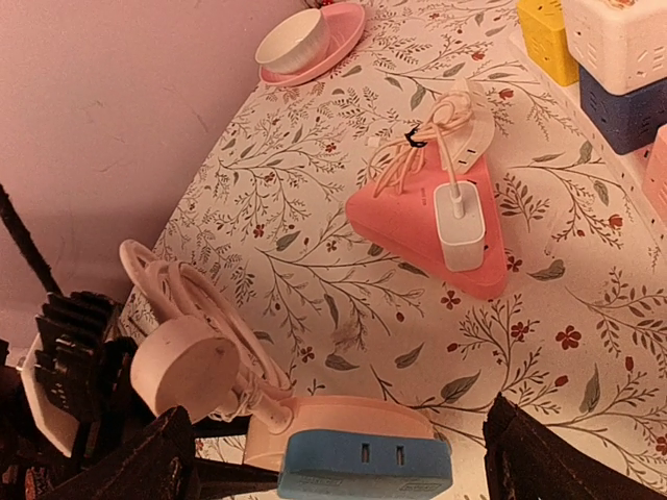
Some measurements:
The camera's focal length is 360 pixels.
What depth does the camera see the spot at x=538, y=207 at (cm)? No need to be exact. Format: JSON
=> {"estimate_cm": 24}
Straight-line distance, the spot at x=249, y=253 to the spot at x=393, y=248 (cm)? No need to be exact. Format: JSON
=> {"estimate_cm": 19}
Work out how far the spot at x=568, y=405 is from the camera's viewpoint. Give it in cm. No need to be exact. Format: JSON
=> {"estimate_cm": 18}
